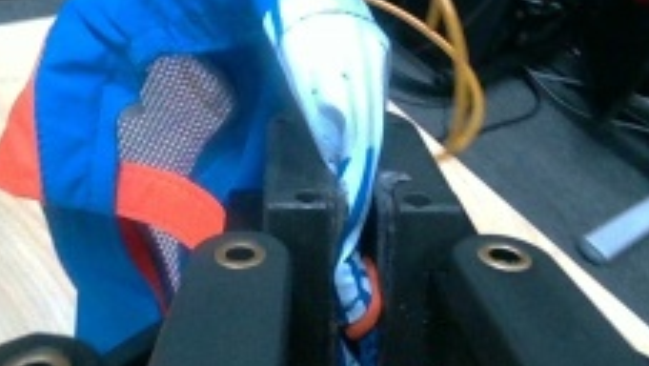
Tell me which of the spot at <550, 224> and the spot at <135, 353> sits nearer to the lens.
the spot at <135, 353>
Tell me which of the spot at <124, 24> and the spot at <610, 267> sits nearer to the lens.
the spot at <124, 24>
Tell me which of the spot at <581, 281> and the spot at <547, 290> sits nearer to the lens.
the spot at <547, 290>
Say the depth of the spot at <424, 167>. Measure in millimetres.
~91 millimeters
